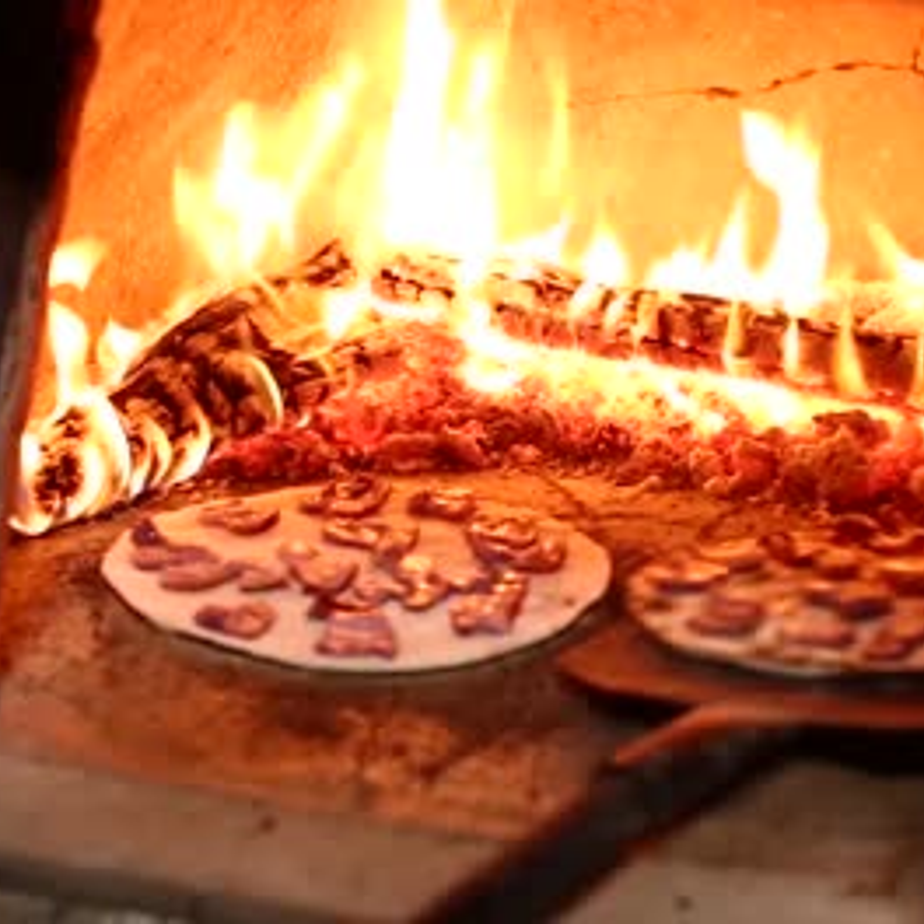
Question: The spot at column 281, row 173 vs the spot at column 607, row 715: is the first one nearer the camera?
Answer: No.

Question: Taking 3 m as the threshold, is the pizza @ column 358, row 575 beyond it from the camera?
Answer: No.

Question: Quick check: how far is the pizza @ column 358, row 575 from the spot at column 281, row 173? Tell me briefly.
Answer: About 0.39 m, straight-line.

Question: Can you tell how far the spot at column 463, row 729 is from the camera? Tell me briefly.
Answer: About 2.21 m from the camera.

